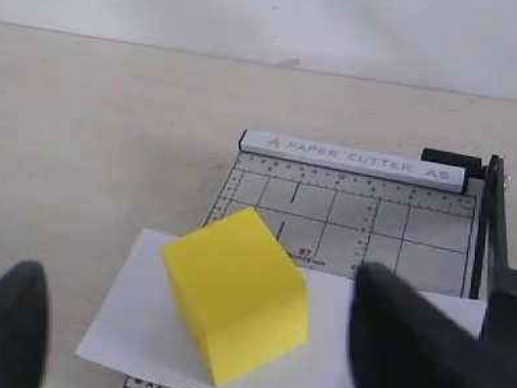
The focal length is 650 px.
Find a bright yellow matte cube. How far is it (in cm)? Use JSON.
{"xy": [238, 285], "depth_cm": 34.6}
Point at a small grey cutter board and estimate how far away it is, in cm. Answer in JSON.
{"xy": [343, 207], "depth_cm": 45.5}
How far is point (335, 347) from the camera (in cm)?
37.7
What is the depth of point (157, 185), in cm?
54.7
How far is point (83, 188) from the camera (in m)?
0.557
